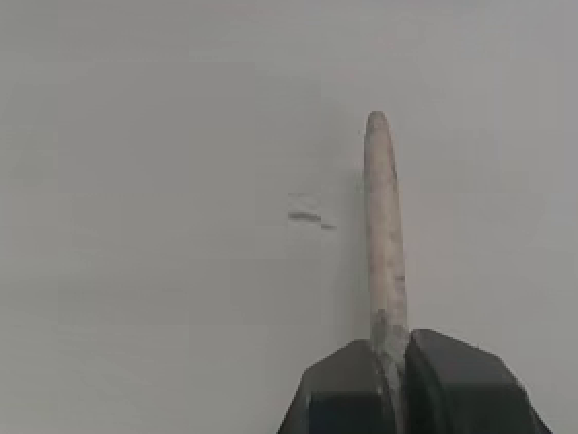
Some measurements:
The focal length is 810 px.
Operator: Less than 6 cm from the camera: is that where the surface at (393, 288) is?
(A) Yes
(B) No
Robot: B
Operator: Less than 20 cm from the camera: is that where the surface at (404, 330) is?
(A) No
(B) Yes
Robot: B
Operator: Less than 11 cm from the camera: is that where the surface at (447, 344) is?
(A) Yes
(B) No
Robot: A
Operator: Less than 5 cm from the camera: is that where the surface at (307, 227) is?
(A) No
(B) Yes
Robot: A
Operator: Less than 18 cm from the camera: is that where the surface at (326, 404) is?
(A) No
(B) Yes
Robot: B
Operator: Less than 4.4 cm from the camera: is that where the surface at (400, 328) is?
(A) Yes
(B) No
Robot: B
